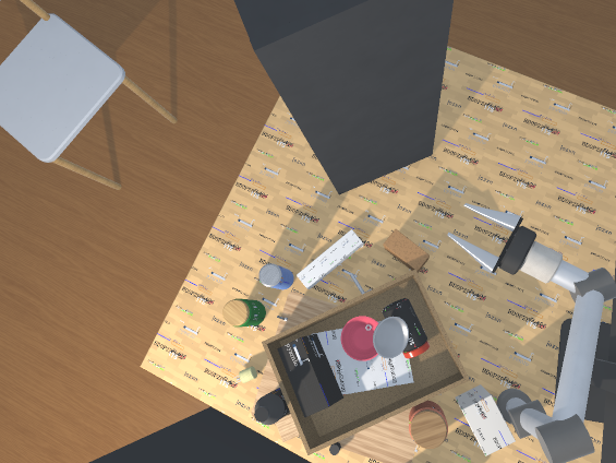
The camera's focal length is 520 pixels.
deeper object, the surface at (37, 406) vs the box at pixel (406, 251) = the surface at (37, 406)
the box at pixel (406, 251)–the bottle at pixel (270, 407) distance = 45 centimetres
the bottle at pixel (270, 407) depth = 111 centimetres
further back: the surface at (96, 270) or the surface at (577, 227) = the surface at (96, 270)
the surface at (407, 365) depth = 120 centimetres
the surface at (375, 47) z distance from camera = 69 centimetres
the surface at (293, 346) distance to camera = 117 centimetres
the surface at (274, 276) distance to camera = 118 centimetres
